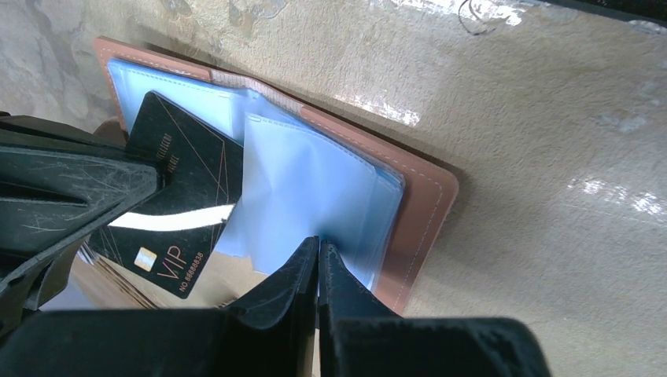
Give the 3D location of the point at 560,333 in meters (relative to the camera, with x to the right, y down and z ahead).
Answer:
(0.076, 0.049, 0.114)

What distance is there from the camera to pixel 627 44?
7.0cm

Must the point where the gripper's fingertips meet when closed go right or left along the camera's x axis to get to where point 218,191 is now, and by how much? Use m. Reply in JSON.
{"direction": "left", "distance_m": 0.045}

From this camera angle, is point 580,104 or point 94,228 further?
point 94,228

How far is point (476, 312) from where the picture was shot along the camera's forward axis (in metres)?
0.130

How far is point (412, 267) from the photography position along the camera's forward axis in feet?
0.432

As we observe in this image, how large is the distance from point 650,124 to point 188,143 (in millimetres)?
150

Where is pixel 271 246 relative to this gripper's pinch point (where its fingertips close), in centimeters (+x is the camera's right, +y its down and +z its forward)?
(-2.5, 0.2, 1.6)

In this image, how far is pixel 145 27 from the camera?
0.149 m

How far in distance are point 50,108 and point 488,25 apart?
12.38 inches

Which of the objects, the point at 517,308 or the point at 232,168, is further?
the point at 232,168

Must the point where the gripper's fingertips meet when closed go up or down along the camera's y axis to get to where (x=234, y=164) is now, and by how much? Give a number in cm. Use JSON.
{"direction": "up", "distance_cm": 3.6}

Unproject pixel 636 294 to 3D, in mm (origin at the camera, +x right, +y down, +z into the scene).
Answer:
(84, 29, 94)

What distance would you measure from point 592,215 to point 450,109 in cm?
4.8

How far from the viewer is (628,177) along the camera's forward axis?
8.1 cm

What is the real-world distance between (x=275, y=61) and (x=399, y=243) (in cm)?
8.1

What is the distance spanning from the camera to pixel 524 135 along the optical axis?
89mm

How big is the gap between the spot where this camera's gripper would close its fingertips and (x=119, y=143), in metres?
0.117

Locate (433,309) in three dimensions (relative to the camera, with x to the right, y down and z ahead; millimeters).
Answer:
(40, 50, 142)

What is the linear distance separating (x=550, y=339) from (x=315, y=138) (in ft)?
0.359

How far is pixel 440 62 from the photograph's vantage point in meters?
0.091

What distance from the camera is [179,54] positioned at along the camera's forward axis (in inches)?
5.74

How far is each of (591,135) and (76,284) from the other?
27.09 inches

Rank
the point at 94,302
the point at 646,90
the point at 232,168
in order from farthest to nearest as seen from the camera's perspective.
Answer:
the point at 94,302 > the point at 232,168 > the point at 646,90

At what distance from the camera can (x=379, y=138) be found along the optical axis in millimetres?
113

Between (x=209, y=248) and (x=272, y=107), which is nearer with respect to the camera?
(x=272, y=107)

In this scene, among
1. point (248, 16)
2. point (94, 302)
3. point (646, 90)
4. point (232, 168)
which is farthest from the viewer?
point (94, 302)
